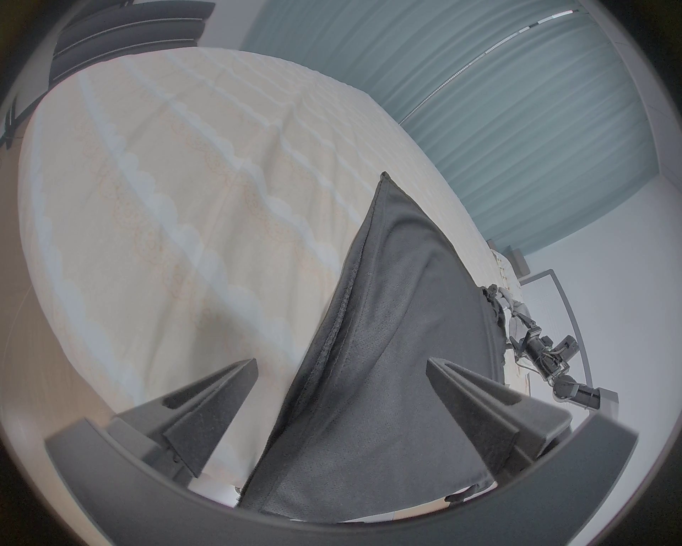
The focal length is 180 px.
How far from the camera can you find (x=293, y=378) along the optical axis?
0.330 feet

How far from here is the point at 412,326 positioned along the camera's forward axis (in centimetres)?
18.3

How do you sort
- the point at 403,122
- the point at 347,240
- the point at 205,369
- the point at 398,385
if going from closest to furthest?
the point at 205,369 < the point at 398,385 < the point at 347,240 < the point at 403,122

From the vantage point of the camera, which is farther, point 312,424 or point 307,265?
point 307,265

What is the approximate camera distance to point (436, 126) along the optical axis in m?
1.048

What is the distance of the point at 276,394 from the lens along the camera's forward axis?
0.298ft

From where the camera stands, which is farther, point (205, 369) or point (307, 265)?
point (307, 265)

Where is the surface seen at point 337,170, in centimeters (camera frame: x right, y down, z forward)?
(-0.4, -13.3, 22.0)

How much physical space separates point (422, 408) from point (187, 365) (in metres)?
0.197

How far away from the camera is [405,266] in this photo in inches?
8.53

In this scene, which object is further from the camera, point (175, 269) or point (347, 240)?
point (347, 240)

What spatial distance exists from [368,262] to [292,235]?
7.9cm

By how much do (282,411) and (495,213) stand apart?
6.423ft

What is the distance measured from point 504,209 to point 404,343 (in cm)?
186.3

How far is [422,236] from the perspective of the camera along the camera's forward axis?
0.287 meters

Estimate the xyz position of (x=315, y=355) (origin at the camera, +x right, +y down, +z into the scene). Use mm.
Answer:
(-17, 54, 114)

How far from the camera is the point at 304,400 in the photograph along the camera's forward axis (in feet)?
0.319

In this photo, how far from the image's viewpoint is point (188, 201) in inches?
3.76

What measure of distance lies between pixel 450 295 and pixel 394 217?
15.4 centimetres

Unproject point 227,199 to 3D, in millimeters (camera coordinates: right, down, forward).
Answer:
(-80, -52, 112)

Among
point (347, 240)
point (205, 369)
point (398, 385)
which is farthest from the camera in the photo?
point (347, 240)

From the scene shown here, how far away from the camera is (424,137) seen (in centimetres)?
113.1

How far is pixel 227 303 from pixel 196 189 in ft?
0.276
